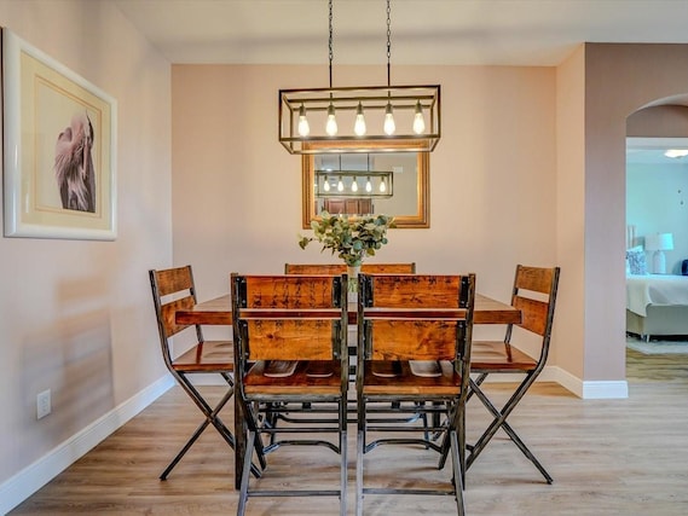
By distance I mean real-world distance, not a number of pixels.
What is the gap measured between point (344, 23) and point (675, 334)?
4765 mm

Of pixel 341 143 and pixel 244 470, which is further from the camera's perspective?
pixel 341 143

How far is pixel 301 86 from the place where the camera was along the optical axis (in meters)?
3.39

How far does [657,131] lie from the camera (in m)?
3.23

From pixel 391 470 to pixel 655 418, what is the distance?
1.79m

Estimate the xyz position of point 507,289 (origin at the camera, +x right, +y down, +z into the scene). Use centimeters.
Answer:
(130, 25, 336)

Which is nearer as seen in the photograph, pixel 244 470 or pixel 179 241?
pixel 244 470

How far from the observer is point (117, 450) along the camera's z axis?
2.27 meters

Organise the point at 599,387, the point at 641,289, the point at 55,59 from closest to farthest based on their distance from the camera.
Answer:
the point at 55,59 < the point at 599,387 < the point at 641,289

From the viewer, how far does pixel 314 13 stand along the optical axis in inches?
106

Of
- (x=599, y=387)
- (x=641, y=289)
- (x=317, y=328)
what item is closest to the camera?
(x=317, y=328)

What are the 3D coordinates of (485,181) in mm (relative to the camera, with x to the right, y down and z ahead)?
(1122, -603, 3355)

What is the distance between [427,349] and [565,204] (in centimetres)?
228

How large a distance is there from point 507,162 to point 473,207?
0.44 meters

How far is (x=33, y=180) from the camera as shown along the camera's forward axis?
6.20 feet

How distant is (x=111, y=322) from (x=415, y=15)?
263cm

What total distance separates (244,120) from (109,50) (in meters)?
1.03

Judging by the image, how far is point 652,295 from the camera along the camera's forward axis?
4.60 m

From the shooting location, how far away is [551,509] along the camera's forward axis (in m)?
1.69

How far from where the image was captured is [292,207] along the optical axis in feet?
11.1

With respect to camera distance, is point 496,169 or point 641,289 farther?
point 641,289

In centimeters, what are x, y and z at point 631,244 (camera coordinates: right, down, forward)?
(484, -22, 705)

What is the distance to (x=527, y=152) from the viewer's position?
335 cm
